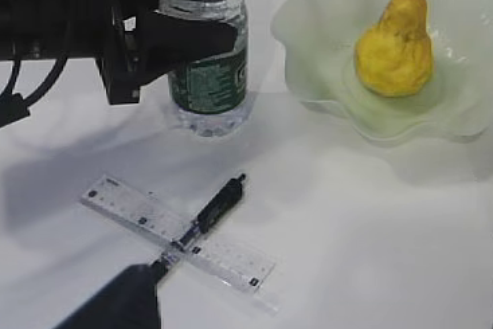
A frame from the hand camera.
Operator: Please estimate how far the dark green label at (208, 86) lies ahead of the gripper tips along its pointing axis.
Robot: 365 mm along the approach axis.
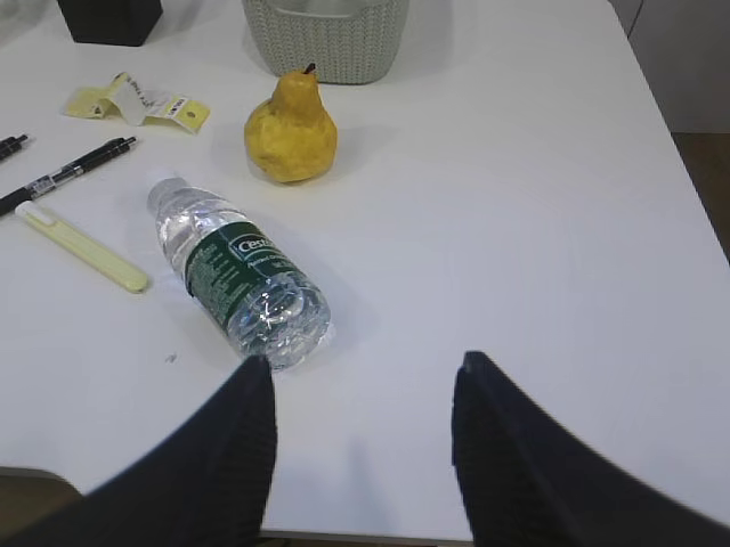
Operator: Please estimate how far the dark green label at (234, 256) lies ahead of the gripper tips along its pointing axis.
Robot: 210 mm along the approach axis.
